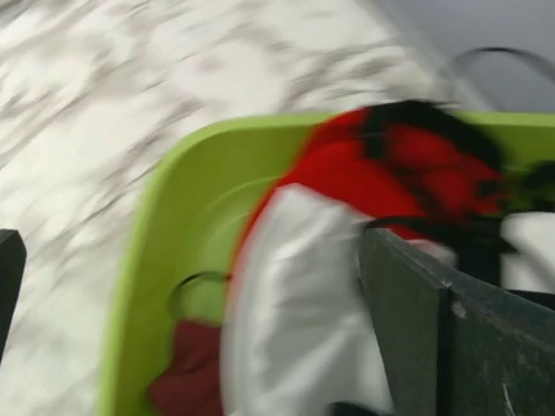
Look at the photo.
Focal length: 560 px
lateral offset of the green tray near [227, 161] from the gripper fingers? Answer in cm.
1.7 centimeters to the right

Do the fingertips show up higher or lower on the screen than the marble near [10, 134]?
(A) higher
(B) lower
B

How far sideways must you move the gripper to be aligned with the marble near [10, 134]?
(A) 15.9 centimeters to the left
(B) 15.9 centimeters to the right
A

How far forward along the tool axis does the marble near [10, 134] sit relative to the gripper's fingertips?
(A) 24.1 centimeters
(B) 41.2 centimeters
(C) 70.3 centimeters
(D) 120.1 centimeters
A

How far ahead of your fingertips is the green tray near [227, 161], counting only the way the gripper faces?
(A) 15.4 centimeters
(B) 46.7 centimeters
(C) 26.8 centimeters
A

